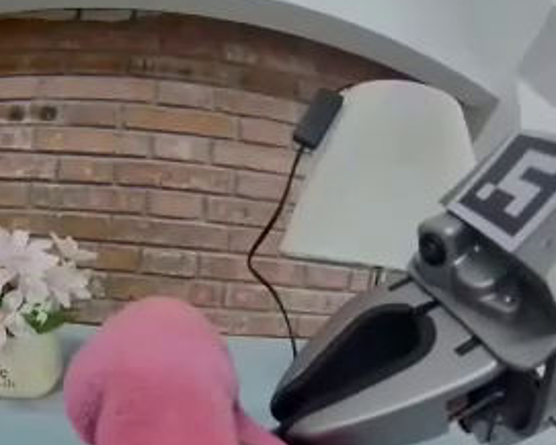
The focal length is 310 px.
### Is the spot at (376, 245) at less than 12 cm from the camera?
No

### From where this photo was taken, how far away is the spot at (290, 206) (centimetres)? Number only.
69.2

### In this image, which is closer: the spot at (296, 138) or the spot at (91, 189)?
spot at (296, 138)

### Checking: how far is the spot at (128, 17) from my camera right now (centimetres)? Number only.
57.3

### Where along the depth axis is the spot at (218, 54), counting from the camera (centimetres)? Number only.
64.9

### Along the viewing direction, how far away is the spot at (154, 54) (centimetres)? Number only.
59.5

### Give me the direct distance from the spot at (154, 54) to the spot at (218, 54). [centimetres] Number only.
13.2

